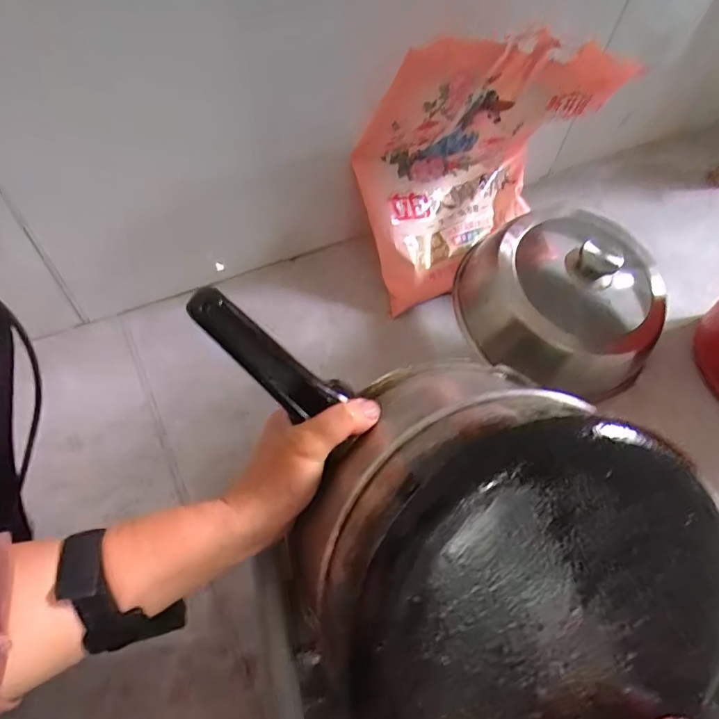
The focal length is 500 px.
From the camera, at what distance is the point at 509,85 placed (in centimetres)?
57.4

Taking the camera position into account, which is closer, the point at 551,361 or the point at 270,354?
the point at 270,354

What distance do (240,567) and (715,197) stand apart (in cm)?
98.2

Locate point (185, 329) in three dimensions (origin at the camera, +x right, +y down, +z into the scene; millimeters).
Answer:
(-224, -38, 638)

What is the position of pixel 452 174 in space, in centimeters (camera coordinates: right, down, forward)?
(13.8, -27.5, 73.5)

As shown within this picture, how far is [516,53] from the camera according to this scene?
1.735 ft

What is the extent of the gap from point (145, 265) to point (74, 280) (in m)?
0.11

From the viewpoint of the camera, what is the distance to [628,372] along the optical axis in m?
0.63

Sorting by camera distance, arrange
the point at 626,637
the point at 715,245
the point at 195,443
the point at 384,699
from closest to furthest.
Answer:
1. the point at 384,699
2. the point at 626,637
3. the point at 195,443
4. the point at 715,245

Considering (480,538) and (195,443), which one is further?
(195,443)

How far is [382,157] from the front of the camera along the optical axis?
2.164 feet

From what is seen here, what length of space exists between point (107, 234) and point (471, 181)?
0.51 metres

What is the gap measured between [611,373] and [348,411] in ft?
1.41

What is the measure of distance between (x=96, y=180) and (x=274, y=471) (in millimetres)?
393

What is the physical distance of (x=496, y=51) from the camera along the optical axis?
519 mm

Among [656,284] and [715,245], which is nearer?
[656,284]

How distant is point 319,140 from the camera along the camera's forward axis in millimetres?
606

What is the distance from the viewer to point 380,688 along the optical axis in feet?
0.79

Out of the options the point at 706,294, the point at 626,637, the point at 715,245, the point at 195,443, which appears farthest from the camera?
the point at 715,245

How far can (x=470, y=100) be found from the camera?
58.6 cm

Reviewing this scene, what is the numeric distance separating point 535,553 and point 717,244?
2.853ft

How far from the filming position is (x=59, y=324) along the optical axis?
24.55 inches

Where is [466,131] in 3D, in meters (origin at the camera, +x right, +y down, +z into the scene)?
(0.137, -0.294, 0.638)
